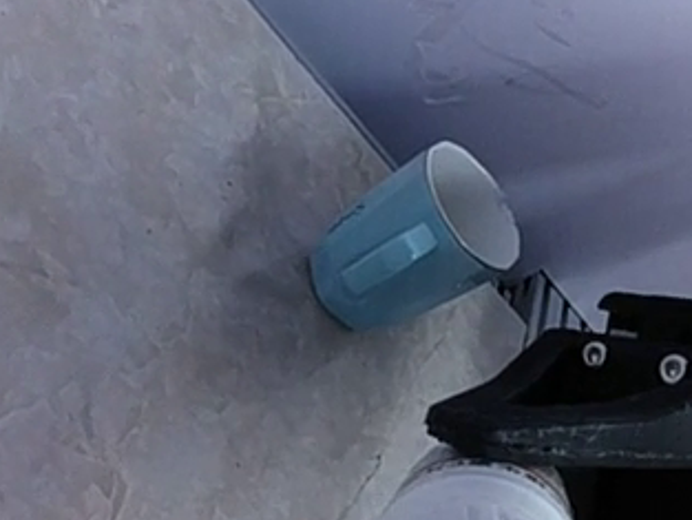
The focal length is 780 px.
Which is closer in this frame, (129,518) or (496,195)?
(129,518)

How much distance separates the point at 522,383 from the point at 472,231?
0.318 m

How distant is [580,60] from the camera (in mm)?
610

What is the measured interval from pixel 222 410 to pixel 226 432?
12 mm

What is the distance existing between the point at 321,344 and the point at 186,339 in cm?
9.9

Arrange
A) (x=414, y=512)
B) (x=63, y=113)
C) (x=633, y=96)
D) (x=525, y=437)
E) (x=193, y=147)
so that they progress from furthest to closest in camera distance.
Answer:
(x=633, y=96)
(x=193, y=147)
(x=63, y=113)
(x=525, y=437)
(x=414, y=512)

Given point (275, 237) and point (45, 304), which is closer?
point (45, 304)

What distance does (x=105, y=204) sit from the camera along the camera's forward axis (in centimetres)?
39.2

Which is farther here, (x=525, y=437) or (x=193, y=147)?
(x=193, y=147)

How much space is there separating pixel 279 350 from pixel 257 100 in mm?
188

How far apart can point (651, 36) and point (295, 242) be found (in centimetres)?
33.6

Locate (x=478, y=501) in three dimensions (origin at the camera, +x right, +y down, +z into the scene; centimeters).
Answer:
(1.7, 3.2, 9.9)

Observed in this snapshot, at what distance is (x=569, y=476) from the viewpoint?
179 millimetres

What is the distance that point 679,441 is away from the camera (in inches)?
5.23

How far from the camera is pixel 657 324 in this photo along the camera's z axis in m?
0.180

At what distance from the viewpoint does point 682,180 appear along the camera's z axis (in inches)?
25.07

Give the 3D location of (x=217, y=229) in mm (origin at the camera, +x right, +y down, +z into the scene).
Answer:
(-74, -17, 446)

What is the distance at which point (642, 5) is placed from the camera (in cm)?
56.8

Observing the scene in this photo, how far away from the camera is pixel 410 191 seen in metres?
0.422

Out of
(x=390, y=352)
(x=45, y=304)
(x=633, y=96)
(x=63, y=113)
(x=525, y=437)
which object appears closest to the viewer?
(x=525, y=437)

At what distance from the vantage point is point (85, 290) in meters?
0.360

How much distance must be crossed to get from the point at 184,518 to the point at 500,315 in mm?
367

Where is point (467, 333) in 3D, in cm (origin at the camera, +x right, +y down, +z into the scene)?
(9.1, 5.6, 58.6)
